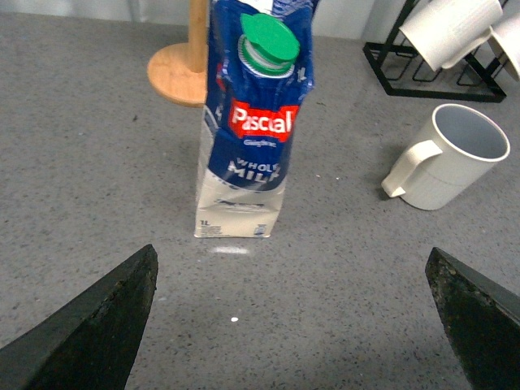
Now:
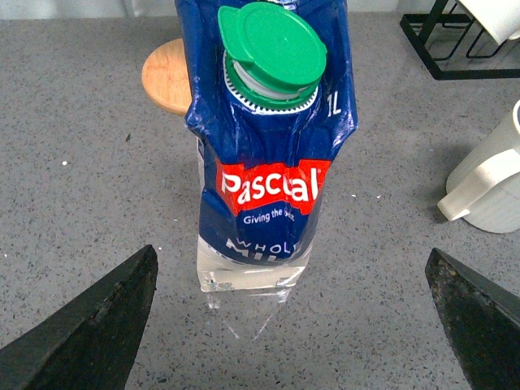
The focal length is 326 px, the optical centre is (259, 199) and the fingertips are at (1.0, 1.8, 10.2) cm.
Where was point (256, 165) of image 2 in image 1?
[255, 108]
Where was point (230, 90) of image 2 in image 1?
[242, 61]
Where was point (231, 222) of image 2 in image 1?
[235, 145]
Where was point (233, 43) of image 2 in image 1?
[249, 33]
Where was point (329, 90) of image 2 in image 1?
[299, 67]
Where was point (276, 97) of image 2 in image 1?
[270, 66]
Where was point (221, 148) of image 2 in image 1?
[237, 91]
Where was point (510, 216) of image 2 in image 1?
[433, 194]
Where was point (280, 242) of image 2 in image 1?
[265, 163]
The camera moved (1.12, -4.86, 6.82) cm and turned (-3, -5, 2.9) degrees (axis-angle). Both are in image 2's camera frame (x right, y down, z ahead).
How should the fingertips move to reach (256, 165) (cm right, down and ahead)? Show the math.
In image 1: (255, 108)
Lens distortion: small
Without the rotation = (255, 108) rotated by (3, 5, -2.9) degrees = (279, 89)
Disparity in y = 89 - 165 = -76 px
Pixels from centre = 89 - 199 = -110 px
Depth = (focal length * move down - pixels from centre * move ahead) / disparity = (326 * (-4.86) - (-110) * 6.82) / (-76) = (-1584.36 - (-750.2)) / (-76) = -834.16 / (-76) = 11.0 cm
Right of the camera = (x - centre x) * depth / focal length = (256 - 259) * 11.0 / 326 = -0.1 cm
Down from the camera = (y - centre y) * depth / focal length = (165 - 199) * 11.0 / 326 = -1.1 cm
From the fingertips = (right, down, depth) - fingertips = (-0.1, -1.1, 11.0) - (1.0, 1.8, 10.2) = (-1.1, -2.9, 0.8) cm
Would the fingertips close on that exact spot? no
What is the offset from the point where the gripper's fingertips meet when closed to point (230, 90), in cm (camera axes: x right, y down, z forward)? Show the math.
In image 1: (242, 61)
Lens distortion: small
Without the rotation = (242, 61) rotated by (3, 5, -2.9) degrees = (263, 41)
Disparity in y = 41 - 90 = -49 px
Pixels from centre = 41 - 199 = -158 px
Depth = (focal length * move down - pixels from centre * move ahead) / disparity = (326 * (-4.86) - (-158) * 6.82) / (-49) = (-1584.36 - (-1077.56)) / (-49) = -506.8 / (-49) = 10.3 cm
Right of the camera = (x - centre x) * depth / focal length = (230 - 259) * 10.3 / 326 = -0.9 cm
Down from the camera = (y - centre y) * depth / focal length = (90 - 199) * 10.3 / 326 = -3.4 cm
From the fingertips = (right, down, depth) - fingertips = (-0.9, -3.4, 10.3) - (1.0, 1.8, 10.2) = (-1.9, -5.2, 0.1) cm
Would the fingertips close on that exact spot? no
